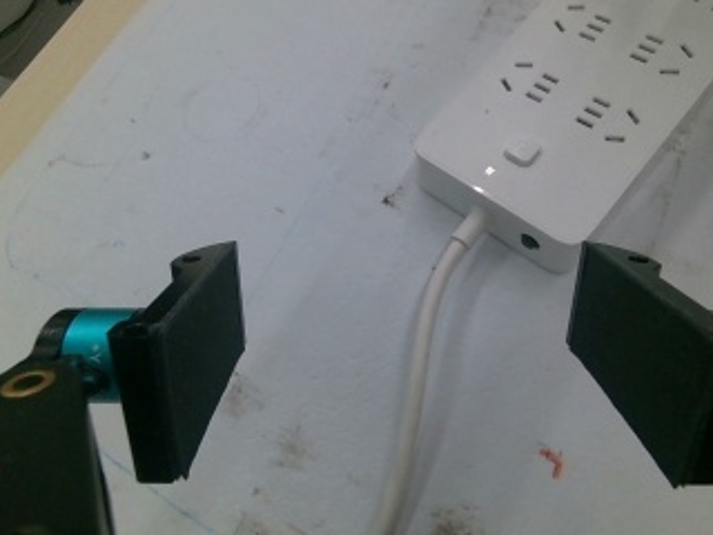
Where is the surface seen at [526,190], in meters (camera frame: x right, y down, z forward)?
(0.071, -0.032, 0.199)

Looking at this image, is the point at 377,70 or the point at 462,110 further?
the point at 377,70

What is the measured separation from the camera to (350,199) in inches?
9.87

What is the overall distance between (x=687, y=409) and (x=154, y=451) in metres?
0.084

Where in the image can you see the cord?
(422,368)

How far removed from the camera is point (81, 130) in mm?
314

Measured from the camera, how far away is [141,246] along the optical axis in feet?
0.879

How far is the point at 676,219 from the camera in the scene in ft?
0.692

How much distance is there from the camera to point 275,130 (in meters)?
0.279

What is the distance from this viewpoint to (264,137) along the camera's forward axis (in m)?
0.279

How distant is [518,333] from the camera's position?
0.679 feet

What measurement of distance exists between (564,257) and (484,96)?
0.083m

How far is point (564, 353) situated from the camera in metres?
0.200

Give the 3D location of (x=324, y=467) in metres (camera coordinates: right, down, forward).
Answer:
(-0.013, 0.084, 0.203)

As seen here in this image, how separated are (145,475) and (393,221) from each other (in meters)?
0.180

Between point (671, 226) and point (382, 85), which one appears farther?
point (382, 85)

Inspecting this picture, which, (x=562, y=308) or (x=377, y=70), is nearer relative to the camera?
(x=562, y=308)

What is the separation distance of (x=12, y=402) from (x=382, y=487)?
0.160 m
